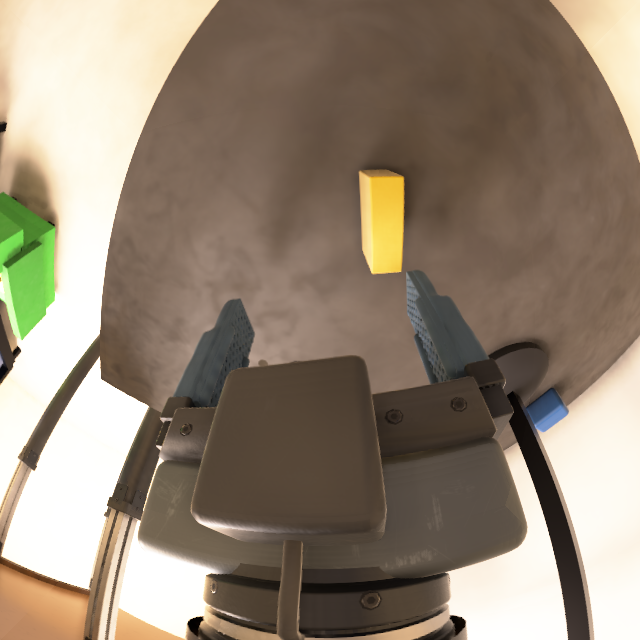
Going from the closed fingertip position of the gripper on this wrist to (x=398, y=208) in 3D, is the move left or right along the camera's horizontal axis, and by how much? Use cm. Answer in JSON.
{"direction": "right", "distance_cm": 3.7}

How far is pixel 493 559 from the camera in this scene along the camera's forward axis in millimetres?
275

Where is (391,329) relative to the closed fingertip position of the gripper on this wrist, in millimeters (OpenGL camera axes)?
(56, -17, -64)

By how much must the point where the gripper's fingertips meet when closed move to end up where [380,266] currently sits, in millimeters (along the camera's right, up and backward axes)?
(31, 21, 9)

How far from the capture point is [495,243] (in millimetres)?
172

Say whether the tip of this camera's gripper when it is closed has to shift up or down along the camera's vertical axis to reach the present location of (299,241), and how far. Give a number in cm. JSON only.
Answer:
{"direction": "up", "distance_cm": 4.4}

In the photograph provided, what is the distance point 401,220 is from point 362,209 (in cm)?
3.3

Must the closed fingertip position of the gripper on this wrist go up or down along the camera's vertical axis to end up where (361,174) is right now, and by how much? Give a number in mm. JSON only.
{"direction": "up", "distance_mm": 75}

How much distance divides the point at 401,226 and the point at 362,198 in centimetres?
3.3

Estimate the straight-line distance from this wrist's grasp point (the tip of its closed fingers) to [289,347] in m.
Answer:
0.09

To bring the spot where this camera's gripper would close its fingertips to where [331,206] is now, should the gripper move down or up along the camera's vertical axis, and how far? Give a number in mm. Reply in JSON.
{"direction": "up", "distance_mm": 63}

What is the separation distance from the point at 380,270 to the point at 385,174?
54mm

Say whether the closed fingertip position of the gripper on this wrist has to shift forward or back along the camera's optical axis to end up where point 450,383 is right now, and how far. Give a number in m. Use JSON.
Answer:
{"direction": "back", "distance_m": 0.089}

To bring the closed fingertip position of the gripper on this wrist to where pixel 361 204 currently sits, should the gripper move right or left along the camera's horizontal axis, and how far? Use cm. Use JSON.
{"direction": "right", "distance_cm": 2.3}

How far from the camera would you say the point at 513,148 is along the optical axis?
0.13 m

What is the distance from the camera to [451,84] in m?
0.11

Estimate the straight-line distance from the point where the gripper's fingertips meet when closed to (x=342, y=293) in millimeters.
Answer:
47

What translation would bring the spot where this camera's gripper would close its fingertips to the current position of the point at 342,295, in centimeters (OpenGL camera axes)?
(1.4, 0.9, -4.5)

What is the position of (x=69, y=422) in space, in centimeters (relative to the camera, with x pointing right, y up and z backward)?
(-324.4, -132.7, -231.0)

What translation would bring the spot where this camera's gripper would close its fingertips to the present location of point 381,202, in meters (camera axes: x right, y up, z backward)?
(0.028, 0.050, 0.031)
